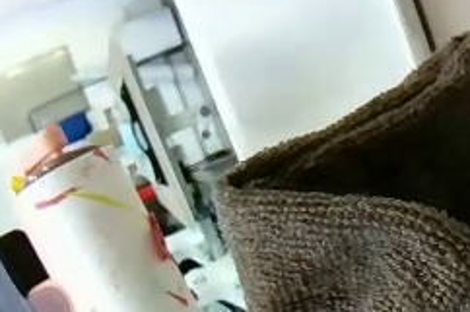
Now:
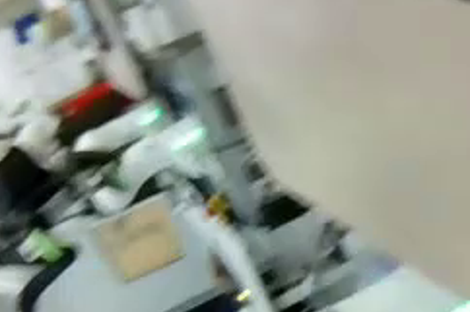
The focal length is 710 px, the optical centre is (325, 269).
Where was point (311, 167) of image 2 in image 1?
out of view
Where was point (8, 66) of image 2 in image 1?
hidden
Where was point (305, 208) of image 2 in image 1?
out of view
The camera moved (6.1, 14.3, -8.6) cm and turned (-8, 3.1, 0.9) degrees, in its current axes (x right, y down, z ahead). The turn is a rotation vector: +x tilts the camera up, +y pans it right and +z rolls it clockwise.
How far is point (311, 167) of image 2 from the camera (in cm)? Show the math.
Same point in image 1: out of view, so can't triangulate
Depth by eye ≈ 72.1 cm
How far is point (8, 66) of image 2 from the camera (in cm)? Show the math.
Same point in image 1: hidden, so can't triangulate
Depth by eye ≈ 485.1 cm
